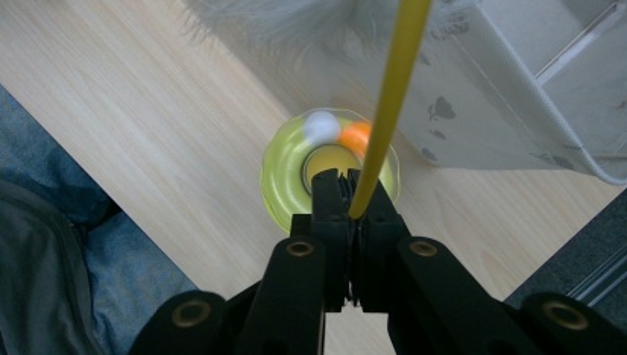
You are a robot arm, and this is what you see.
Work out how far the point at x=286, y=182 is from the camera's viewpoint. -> About 17.5 centimetres
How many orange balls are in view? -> Just one.
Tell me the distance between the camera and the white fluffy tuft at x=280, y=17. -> About 34.2 centimetres
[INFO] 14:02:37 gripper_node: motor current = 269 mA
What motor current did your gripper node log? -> 269 mA
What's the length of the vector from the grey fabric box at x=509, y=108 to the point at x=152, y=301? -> About 39.3 centimetres
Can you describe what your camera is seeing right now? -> I see my black gripper holding a thin yellow stick above a pale wooden table, with a green dish holding a white ball and an orange ball, a pale bin with grey printed shapes, some white fluff, and part of a person in jeans.
